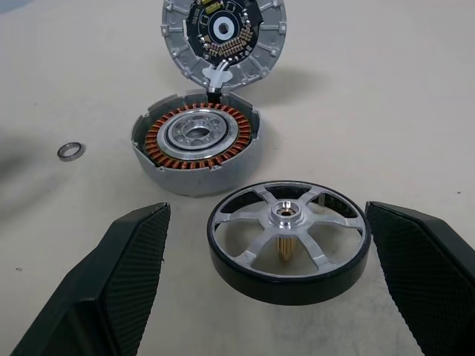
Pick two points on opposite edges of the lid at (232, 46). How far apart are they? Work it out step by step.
Real size ≈ 9.1 cm
Endpoints: (167, 46), (283, 46)
Apparent size = 283 − 167 = 116 px
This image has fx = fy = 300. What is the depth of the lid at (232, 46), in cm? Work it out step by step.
Depth = focal length × real size / apparent size = 300 × 9.1 / 116 = 23.5 cm
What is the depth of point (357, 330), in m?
0.14
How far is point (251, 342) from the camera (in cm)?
14.4
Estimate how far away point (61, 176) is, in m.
0.23
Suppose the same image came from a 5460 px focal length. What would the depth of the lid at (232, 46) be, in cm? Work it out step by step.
Depth = focal length × real size / apparent size = 5460 × 9.1 / 116 = 428.3 cm
